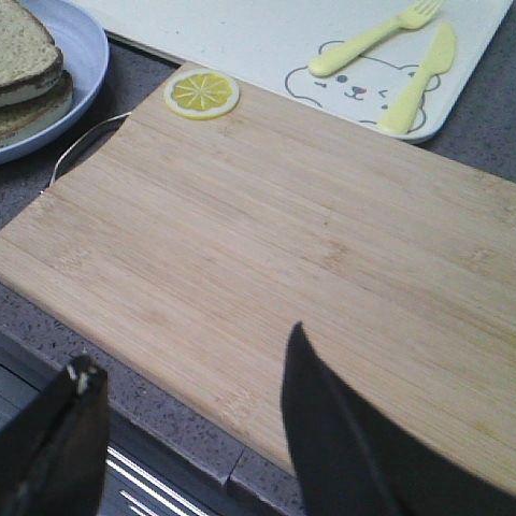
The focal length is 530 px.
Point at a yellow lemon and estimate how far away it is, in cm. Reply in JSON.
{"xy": [201, 94], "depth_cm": 40.9}
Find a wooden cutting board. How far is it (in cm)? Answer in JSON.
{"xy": [199, 237], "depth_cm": 33.2}
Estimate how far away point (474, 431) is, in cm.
25.7
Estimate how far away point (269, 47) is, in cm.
47.3
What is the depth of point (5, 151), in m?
0.364
